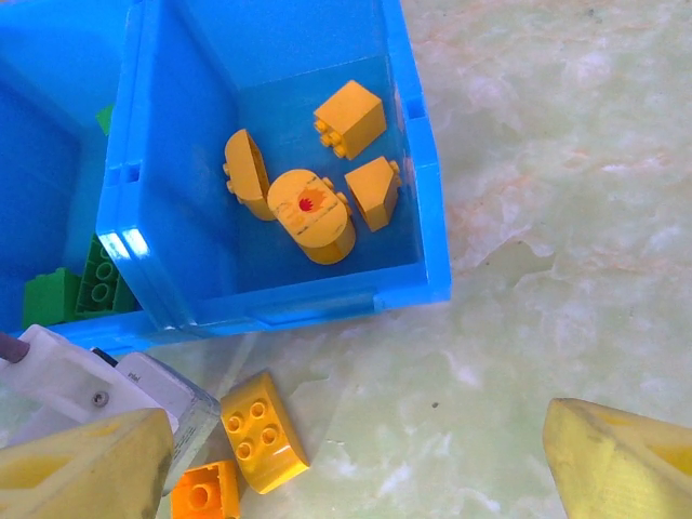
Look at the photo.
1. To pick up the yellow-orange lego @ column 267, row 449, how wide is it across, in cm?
3.4 cm.
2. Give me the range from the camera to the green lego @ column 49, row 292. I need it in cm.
28.8 cm.
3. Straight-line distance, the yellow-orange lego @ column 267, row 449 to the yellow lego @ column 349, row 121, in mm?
215 mm.
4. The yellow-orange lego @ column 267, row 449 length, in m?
0.061 m.
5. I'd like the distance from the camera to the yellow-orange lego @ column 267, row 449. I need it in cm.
23.7 cm.
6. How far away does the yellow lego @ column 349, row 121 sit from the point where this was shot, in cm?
29.2 cm.
